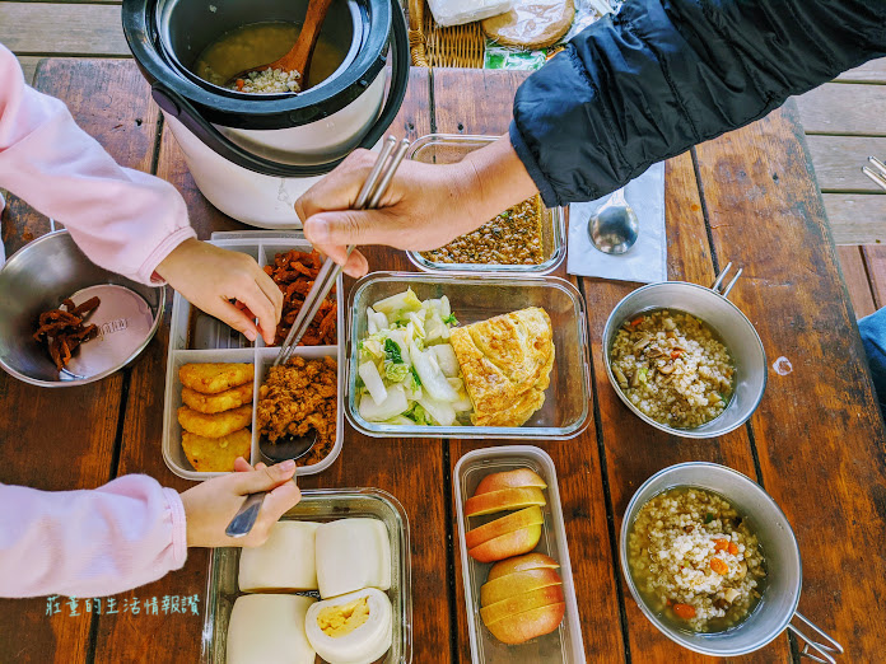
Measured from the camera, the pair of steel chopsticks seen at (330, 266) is 599 millimetres away.
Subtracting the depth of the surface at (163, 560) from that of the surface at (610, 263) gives 160 millimetres.
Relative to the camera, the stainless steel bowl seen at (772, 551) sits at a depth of 617 millimetres.
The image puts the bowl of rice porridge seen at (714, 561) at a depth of 604 millimetres.
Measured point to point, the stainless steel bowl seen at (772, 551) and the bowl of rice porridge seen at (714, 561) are 49 millimetres apart.
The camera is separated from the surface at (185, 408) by 627 millimetres.
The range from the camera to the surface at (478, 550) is 608 millimetres.
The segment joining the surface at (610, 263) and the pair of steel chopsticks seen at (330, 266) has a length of 260 millimetres.
